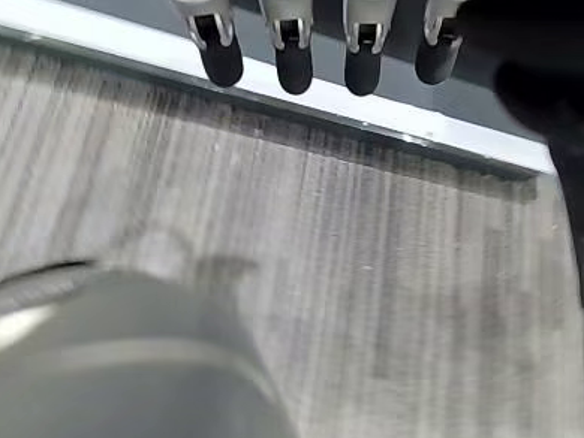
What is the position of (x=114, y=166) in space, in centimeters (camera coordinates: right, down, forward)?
(-22.4, -6.9, 63.3)

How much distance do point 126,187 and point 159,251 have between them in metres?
0.093

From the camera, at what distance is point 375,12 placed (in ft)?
0.459

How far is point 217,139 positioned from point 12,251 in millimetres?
271

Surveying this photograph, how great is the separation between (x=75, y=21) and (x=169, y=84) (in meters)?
0.145

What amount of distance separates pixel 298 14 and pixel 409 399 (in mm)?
605

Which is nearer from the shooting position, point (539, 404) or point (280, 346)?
point (280, 346)

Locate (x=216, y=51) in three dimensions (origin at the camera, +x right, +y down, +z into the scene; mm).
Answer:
(-27, -61, 170)

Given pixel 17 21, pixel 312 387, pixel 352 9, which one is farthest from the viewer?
pixel 312 387

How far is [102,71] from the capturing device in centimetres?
63.7

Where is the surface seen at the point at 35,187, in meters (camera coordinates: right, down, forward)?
(-0.304, -0.040, 0.609)

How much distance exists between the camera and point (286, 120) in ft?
2.270

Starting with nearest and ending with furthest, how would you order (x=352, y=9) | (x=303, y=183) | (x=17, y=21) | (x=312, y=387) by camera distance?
(x=352, y=9)
(x=17, y=21)
(x=312, y=387)
(x=303, y=183)

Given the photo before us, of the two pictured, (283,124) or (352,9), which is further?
(283,124)

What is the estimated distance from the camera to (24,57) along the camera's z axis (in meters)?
0.638

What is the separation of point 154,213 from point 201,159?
94 mm

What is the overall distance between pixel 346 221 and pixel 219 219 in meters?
0.180

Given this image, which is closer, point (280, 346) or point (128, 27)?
point (128, 27)

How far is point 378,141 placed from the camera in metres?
0.699

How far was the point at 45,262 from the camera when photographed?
23.41 inches

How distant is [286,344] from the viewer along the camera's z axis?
2.061 feet

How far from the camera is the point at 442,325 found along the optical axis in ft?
2.234

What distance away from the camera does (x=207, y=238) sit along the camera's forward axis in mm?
637
